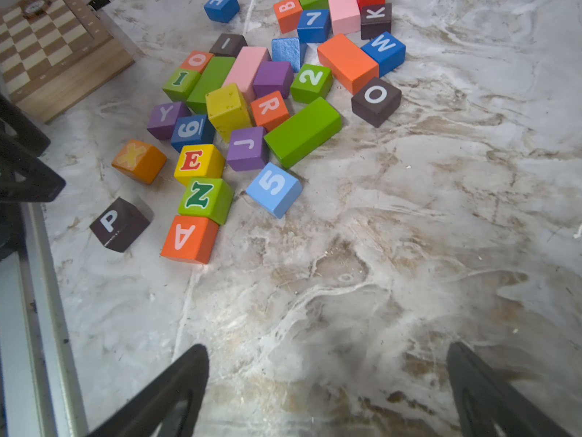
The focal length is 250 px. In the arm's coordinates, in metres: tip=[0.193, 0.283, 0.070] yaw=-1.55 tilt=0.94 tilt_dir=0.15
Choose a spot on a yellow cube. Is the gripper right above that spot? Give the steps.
Yellow cube: at (201, 160)
Spot straight below the gripper: (345, 355)
Offset right in the image ≈ -0.109 m
Offset up in the image ≈ 0.127 m
Image right, in the arm's axes = (cos(yaw), sin(yaw)) = (cos(-1.55), sin(-1.55)) = (0.021, -1.000)
Image up, in the arm's axes = (-sin(yaw), cos(yaw)) = (1.000, 0.021)
Move = offset right * image right + offset up * image up = -0.109 * (0.021, -1.000) + 0.127 * (1.000, 0.021) = (0.125, 0.112) m
Goal = tip + move = (0.193, 0.283) + (0.125, 0.112) = (0.318, 0.395) m
Distance to move = sqrt(0.125^2 + 0.112^2) = 0.168 m
Lined up (within 0.02 m)? 0.168 >= 0.02, so no
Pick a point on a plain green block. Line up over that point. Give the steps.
Plain green block: at (305, 131)
Spot straight below the gripper: (345, 355)
Offset right in the image ≈ -0.027 m
Offset up in the image ≈ 0.148 m
Image right, in the arm's axes = (cos(yaw), sin(yaw)) = (cos(-1.55), sin(-1.55)) = (0.021, -1.000)
Image up, in the arm's axes = (-sin(yaw), cos(yaw)) = (1.000, 0.021)
Move = offset right * image right + offset up * image up = -0.027 * (0.021, -1.000) + 0.148 * (1.000, 0.021) = (0.147, 0.030) m
Goal = tip + move = (0.193, 0.283) + (0.147, 0.030) = (0.340, 0.313) m
Distance to move = sqrt(0.147^2 + 0.030^2) = 0.150 m
Lined up before the move (within 0.02 m)? 0.150 >= 0.02, so no
